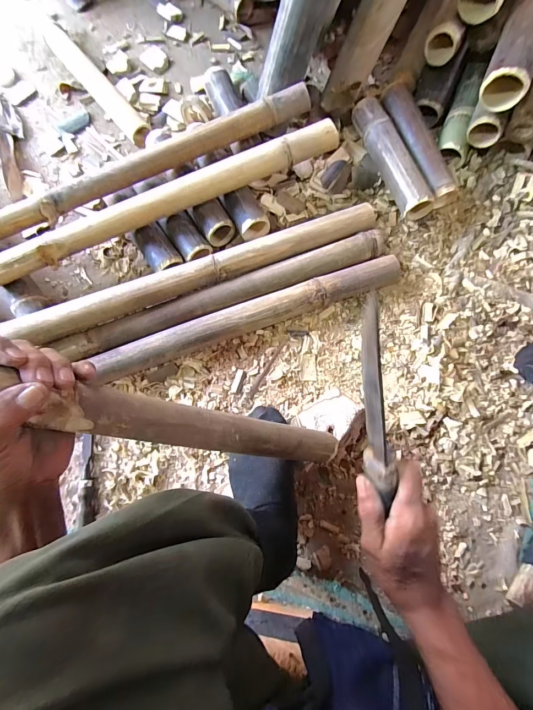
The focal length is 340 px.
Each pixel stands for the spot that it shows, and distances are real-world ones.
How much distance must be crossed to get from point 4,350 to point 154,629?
0.221m

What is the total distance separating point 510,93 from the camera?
552 millimetres

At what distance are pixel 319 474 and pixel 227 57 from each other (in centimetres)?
90.8

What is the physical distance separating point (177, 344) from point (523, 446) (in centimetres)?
61.4

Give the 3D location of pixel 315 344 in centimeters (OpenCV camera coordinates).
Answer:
(9.0, -2.0, 63.1)

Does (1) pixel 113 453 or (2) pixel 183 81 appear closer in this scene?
(1) pixel 113 453

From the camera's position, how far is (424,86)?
27.48 inches

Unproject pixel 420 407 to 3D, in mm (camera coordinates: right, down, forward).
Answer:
(267, 91, 593)

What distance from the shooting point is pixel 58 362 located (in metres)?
0.293

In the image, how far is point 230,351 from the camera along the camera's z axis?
629mm

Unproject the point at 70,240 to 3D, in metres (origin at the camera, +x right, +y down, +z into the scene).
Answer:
(-0.332, -0.194, 0.581)

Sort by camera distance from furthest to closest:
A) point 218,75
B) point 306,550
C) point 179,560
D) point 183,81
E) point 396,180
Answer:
1. point 183,81
2. point 218,75
3. point 396,180
4. point 306,550
5. point 179,560

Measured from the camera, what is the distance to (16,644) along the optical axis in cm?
12.6

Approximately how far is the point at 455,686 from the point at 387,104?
85.9 cm

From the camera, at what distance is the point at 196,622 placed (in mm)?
193

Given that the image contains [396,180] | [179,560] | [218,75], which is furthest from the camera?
[218,75]

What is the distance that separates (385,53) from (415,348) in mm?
687

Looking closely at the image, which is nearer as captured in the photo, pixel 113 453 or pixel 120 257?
pixel 113 453

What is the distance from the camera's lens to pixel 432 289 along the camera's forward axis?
0.634m

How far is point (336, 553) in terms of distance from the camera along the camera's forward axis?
55.5 cm

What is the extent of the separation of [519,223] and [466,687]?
0.725 m

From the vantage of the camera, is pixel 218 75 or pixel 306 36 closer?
pixel 306 36

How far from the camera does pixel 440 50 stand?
62.8 centimetres
